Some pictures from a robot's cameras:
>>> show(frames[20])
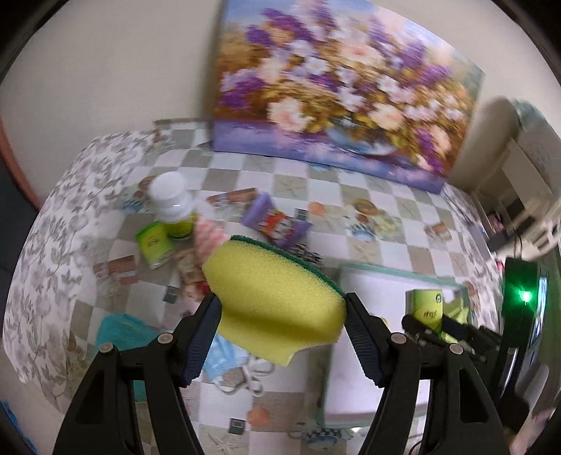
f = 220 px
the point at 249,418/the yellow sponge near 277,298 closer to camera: the yellow sponge near 277,298
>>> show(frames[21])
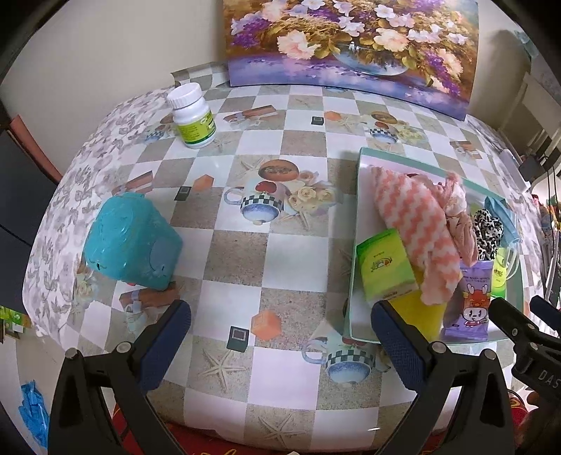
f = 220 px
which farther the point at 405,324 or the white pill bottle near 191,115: the white pill bottle near 191,115
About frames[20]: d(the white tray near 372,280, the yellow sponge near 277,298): 26.0 cm
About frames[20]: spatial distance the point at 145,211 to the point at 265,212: 22.0 cm
